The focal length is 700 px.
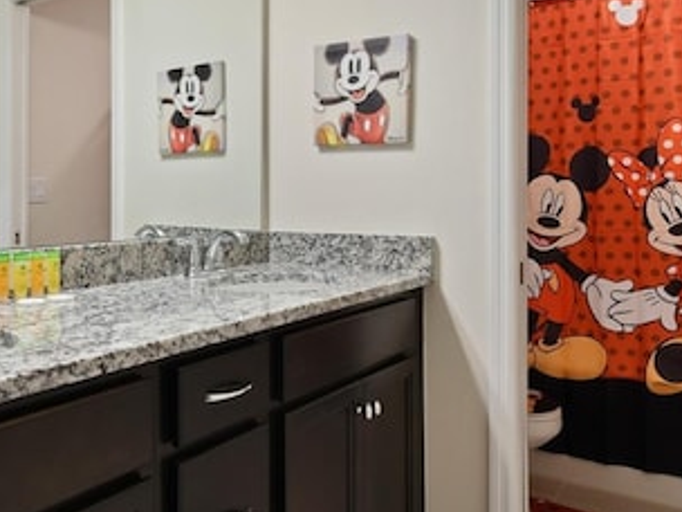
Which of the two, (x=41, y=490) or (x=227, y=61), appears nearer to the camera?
(x=41, y=490)

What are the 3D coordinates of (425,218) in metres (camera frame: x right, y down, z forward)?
(0.22, -0.11, 2.00)

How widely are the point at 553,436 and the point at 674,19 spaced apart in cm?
153

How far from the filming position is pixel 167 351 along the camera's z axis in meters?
1.11

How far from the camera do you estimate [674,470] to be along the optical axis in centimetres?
277

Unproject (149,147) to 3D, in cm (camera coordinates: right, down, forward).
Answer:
(-54, -31, 191)

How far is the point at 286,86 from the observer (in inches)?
85.4

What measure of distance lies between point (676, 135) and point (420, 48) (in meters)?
1.18

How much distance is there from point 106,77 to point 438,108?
0.90m

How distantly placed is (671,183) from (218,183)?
1.62 metres

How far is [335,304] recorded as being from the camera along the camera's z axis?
154cm

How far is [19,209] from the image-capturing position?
1.54m

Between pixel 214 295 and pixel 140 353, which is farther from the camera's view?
pixel 214 295

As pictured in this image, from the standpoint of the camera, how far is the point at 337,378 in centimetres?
161

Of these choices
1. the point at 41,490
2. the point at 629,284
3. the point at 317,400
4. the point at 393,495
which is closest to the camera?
the point at 41,490

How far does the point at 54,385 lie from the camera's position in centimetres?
92

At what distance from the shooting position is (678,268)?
270 centimetres

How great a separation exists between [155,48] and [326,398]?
3.49ft

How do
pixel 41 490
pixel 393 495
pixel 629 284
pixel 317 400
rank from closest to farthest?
pixel 41 490, pixel 317 400, pixel 393 495, pixel 629 284

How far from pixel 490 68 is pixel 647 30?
1.14 metres

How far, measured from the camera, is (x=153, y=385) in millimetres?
1110

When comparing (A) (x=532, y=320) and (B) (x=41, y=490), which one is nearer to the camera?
(B) (x=41, y=490)

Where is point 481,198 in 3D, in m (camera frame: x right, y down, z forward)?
(0.36, -0.16, 1.92)
